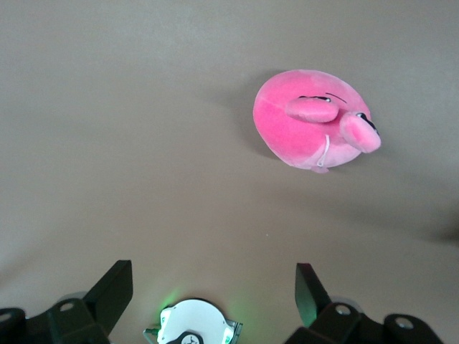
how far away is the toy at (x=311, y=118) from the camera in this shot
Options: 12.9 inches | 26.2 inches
12.9 inches
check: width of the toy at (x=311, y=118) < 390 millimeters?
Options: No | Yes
Yes
